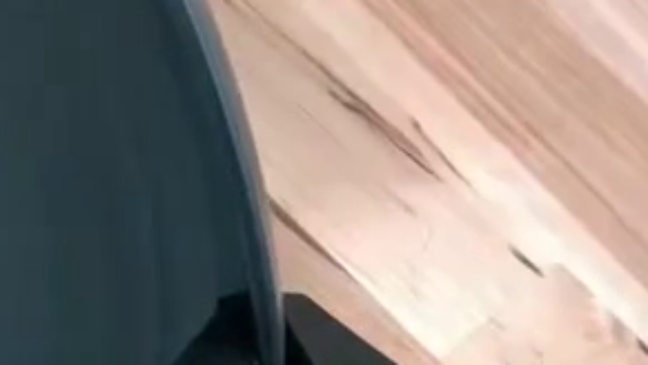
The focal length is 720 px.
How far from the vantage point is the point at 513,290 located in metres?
0.217

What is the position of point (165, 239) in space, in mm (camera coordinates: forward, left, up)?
(112, 25, -9)

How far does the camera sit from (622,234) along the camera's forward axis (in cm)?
21.3

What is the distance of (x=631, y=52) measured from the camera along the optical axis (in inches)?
8.04

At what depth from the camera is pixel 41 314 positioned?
127mm

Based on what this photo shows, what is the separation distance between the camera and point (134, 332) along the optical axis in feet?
0.395

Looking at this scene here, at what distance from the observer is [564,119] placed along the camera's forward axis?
20.8cm

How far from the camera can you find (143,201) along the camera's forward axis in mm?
112

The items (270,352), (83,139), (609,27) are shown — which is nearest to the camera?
(270,352)

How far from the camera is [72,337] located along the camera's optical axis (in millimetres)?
126

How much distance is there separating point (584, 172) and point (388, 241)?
2.18 inches

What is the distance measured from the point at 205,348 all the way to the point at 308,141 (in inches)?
5.22

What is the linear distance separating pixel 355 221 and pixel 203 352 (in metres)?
0.136

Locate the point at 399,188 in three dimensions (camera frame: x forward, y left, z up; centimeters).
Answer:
(21.3, -2.0, -0.2)

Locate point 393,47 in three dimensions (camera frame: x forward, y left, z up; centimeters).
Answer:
(20.6, -1.8, 3.7)

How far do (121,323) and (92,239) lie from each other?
0.016m

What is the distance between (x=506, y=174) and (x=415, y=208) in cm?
2.6

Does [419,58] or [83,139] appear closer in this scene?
[83,139]

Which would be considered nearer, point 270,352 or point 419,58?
point 270,352

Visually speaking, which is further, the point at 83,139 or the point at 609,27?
the point at 609,27

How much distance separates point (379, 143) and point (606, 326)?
8.2 centimetres

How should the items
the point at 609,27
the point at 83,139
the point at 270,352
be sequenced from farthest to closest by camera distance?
the point at 609,27, the point at 83,139, the point at 270,352

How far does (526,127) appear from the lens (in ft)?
0.686
